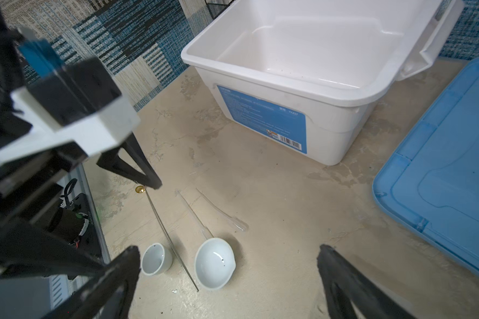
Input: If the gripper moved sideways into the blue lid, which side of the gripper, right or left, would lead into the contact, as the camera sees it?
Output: right
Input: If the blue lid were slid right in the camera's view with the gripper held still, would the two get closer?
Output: no
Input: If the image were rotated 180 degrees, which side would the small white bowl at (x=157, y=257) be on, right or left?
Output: right
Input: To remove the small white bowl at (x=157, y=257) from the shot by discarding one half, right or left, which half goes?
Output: left
